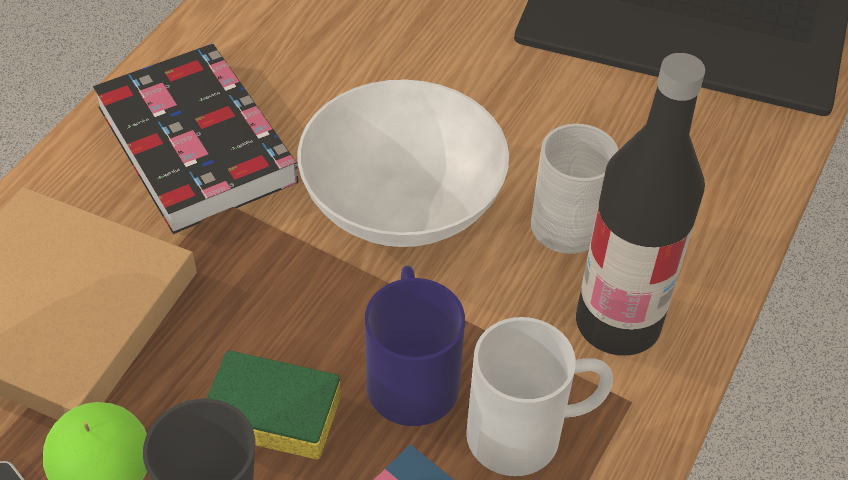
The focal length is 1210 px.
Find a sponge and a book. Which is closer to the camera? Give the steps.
Sponge: at (280, 401), depth ~ 96.9 cm
Book: at (195, 137), depth ~ 115.5 cm
Comparison: 96.9 < 115.5
Answer: sponge
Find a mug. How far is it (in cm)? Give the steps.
Pixel: (414, 332)
Opposite edges: (415, 273), (415, 425)
Span in pixels = 425 - 273 = 152 px
Actual span ~ 12.6 cm
Depth = focal length * actual span / span in pixels = 1210 * 12.6 / 152 = 100.3 cm
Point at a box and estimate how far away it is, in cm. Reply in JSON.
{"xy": [77, 300], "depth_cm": 102.8}
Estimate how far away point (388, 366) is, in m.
0.935
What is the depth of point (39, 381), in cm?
97.6
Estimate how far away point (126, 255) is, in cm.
105.9
